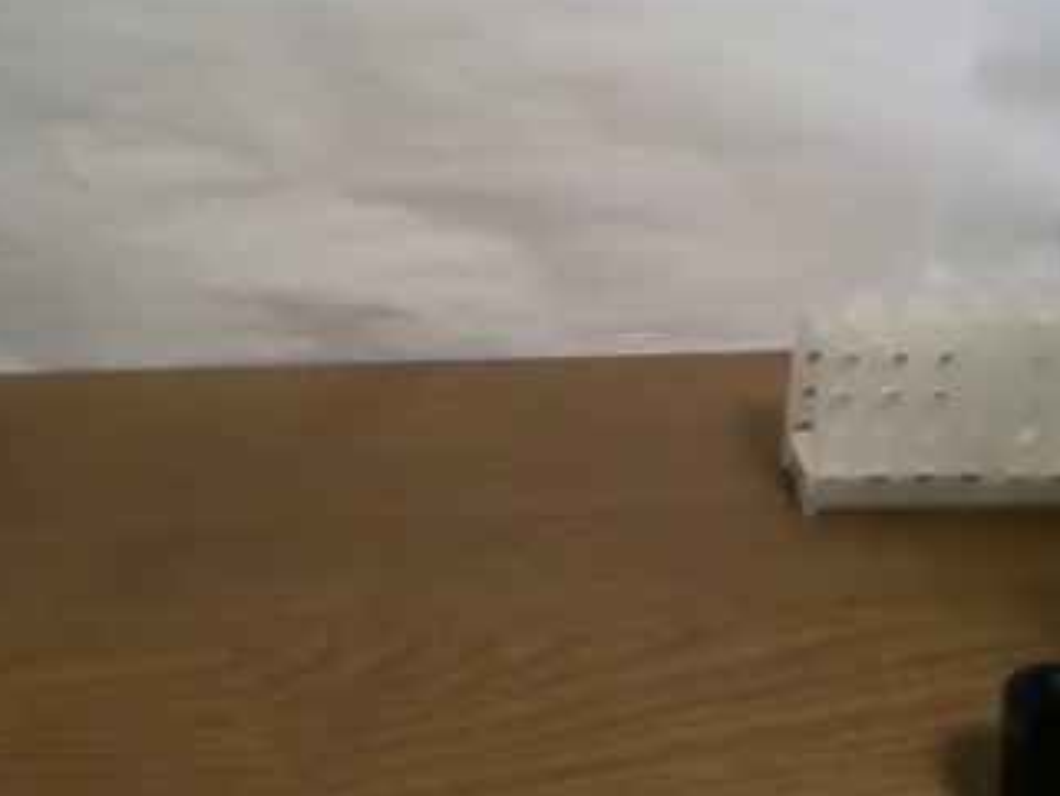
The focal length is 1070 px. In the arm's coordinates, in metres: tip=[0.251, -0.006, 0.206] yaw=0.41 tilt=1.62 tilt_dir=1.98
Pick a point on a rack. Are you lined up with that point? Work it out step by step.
Rack: pixel (998, 404)
Where the gripper would land if it went straight down: below the image
Gap right in the image ≈ 0.203 m
Gap up in the image ≈ 0.371 m
Image right, in the arm's axes = (cos(yaw), sin(yaw)) = (cos(0.41), sin(0.41)) = (0.917, 0.399)
Image up, in the arm's axes = (-sin(yaw), cos(yaw)) = (-0.399, 0.917)
Move = gap right × image right + gap up × image up = 0.203 × (0.917, 0.399) + 0.371 × (-0.399, 0.917) = (0.038, 0.421) m
Target = tip + move = (0.251, -0.006) + (0.038, 0.421) = (0.289, 0.415) m
Distance to move = √(0.038² + 0.421²) = 0.423 m
Lined up (within 0.02 m)? 0.423 ≥ 0.02, so no
